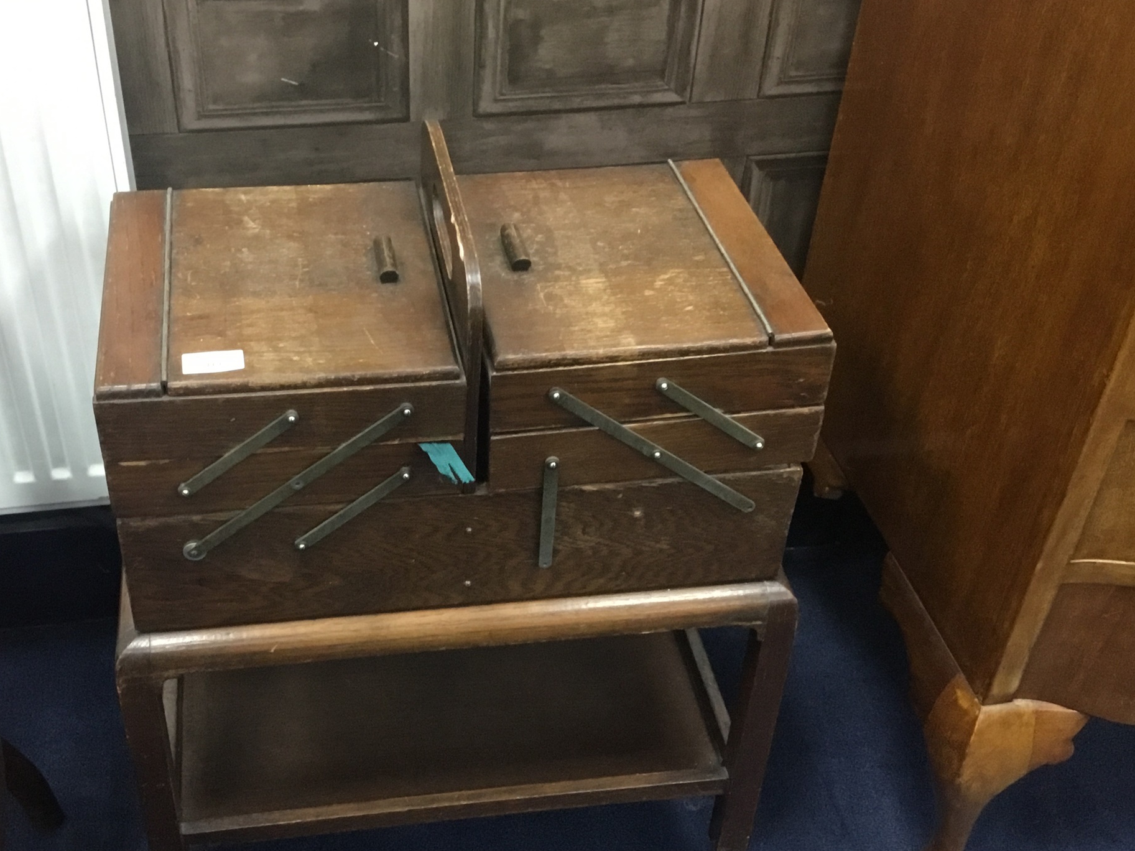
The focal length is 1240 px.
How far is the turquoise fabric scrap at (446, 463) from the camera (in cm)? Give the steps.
Edge pixels: (419, 444), (473, 481)
Physical size: about 4.7 cm
Size in pixels = sqrt((473 - 419)^2 + (481 - 444)^2) = 65 px
Depth = focal length * physical size / size in pixels = 1240 * 4.7 / 65 = 89.7 cm
